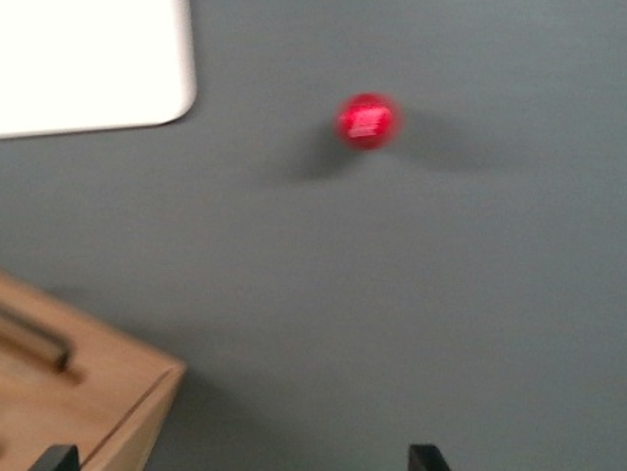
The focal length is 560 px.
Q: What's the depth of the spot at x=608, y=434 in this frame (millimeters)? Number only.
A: 663
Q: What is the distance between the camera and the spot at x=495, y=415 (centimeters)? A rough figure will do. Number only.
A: 67
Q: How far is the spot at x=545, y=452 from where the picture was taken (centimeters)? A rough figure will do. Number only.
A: 67
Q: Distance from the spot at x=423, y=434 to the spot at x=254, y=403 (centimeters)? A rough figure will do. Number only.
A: 21
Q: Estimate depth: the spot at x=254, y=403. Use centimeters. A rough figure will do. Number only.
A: 68
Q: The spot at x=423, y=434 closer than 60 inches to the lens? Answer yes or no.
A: Yes.
